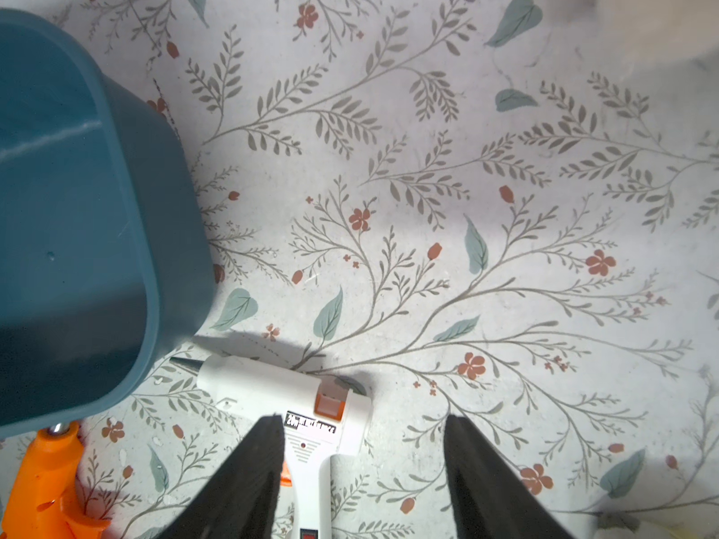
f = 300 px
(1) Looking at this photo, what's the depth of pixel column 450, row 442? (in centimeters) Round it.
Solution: ~9 centimetres.
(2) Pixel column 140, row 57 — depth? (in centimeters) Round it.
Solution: ~19 centimetres.
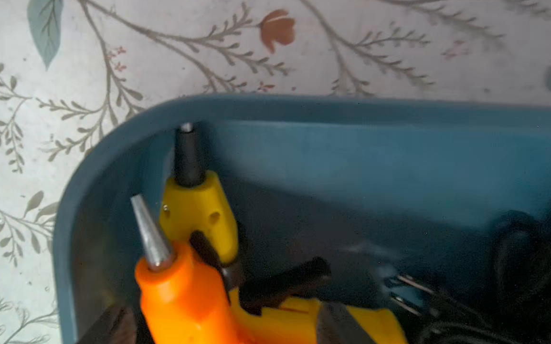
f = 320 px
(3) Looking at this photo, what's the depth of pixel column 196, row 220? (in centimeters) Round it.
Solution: ~12 centimetres.
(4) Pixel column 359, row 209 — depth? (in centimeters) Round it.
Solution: ~16 centimetres.
